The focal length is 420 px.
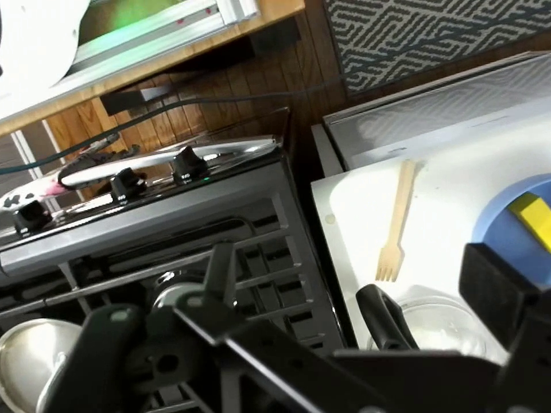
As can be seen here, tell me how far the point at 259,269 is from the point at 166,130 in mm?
1026

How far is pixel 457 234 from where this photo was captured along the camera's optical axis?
20.26 inches

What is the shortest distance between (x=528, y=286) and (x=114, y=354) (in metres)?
0.12

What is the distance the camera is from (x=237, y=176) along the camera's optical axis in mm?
474

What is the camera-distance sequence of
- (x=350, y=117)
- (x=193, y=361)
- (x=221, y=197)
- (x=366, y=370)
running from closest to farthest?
(x=366, y=370) → (x=193, y=361) → (x=221, y=197) → (x=350, y=117)

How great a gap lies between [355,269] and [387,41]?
989 mm

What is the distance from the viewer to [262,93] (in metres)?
1.38

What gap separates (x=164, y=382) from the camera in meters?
0.11

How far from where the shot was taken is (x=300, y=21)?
130.9cm

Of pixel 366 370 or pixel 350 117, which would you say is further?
pixel 350 117

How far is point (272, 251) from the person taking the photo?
530mm

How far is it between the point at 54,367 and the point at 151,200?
0.28 metres

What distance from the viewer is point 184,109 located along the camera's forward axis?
141.4 centimetres

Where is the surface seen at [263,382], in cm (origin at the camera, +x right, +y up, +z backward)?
(-0.2, -3.5, -8.4)

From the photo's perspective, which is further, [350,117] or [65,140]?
[65,140]

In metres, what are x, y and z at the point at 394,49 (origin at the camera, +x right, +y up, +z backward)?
(0.365, 0.484, -1.304)

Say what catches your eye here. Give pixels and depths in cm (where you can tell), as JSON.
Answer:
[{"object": "wooden fork", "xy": [398, 229], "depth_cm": 51.8}, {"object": "glass carafe", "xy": [445, 323]}, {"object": "yellow block", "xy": [545, 225], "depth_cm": 47.7}]

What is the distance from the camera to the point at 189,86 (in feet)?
4.56
